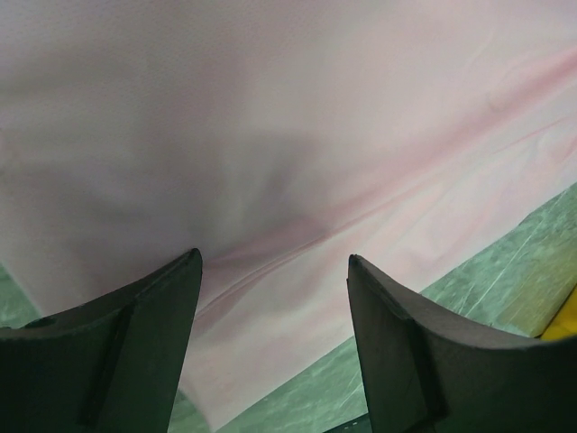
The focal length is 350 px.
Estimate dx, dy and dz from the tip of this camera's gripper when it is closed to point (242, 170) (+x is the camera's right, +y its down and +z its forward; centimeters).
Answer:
(-1.2, -3.7, -0.6)

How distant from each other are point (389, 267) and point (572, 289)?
452 mm

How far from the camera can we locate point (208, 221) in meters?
0.146

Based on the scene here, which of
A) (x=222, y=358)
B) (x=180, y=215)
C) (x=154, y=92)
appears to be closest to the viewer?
(x=154, y=92)

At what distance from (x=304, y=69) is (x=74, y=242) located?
107 millimetres

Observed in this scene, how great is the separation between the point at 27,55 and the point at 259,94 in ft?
0.233

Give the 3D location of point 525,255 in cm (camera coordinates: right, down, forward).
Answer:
(23.8, 3.7, 34.9)

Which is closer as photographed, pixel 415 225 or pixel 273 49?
pixel 273 49

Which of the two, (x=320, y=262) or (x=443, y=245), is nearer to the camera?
(x=320, y=262)

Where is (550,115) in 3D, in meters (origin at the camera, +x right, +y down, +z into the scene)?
(0.179, -0.070, 0.237)

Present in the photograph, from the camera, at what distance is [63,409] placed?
0.064 m

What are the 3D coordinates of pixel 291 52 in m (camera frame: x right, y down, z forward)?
(0.002, -0.062, 0.131)

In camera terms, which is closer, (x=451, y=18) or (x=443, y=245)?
(x=451, y=18)

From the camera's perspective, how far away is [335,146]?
16.1cm

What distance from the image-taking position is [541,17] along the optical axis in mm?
187

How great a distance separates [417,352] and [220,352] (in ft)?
0.448

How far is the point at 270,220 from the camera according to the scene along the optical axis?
0.530ft

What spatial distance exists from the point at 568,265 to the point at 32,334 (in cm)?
55.4

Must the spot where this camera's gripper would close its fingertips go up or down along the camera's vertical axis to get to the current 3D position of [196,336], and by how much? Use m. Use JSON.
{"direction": "down", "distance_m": 0.039}

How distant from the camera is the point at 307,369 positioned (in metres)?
0.247

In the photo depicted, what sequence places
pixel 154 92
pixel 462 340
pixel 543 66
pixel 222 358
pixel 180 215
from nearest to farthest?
pixel 462 340, pixel 154 92, pixel 180 215, pixel 222 358, pixel 543 66

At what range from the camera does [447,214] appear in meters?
0.235

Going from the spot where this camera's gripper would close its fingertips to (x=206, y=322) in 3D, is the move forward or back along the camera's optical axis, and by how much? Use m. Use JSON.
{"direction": "forward", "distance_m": 0.022}

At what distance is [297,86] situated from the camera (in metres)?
0.138

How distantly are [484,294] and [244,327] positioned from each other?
27.3 cm

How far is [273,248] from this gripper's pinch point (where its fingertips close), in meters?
0.022

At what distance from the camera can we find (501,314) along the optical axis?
40.3cm
